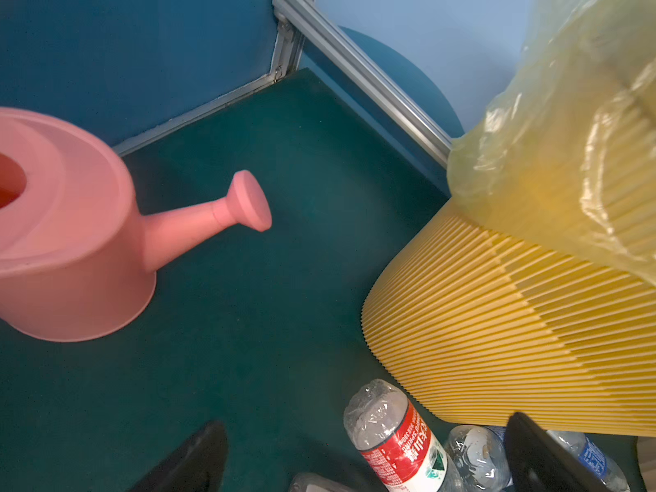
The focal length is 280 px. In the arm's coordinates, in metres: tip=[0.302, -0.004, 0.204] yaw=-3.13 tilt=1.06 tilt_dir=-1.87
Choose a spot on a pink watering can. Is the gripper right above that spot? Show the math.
Pink watering can: at (71, 253)
Spot straight below the gripper: (252, 438)
Error right in the picture ≈ -0.120 m
Error up in the picture ≈ 0.074 m
Picture right, in the arm's axes = (cos(yaw), sin(yaw)) = (cos(-3.13), sin(-3.13)) = (-1.000, -0.012)
Picture up, in the arm's axes = (-sin(yaw), cos(yaw)) = (0.012, -1.000)
Move = error right × picture right + error up × picture up = -0.120 × (-1.000, -0.012) + 0.074 × (0.012, -1.000) = (0.121, -0.073) m
New position = tip + move = (0.302, -0.004) + (0.121, -0.073) = (0.423, -0.077) m
Distance to move = √(0.121² + (-0.073)²) = 0.141 m
Lined up (within 0.02 m)? 0.141 ≥ 0.02, so no
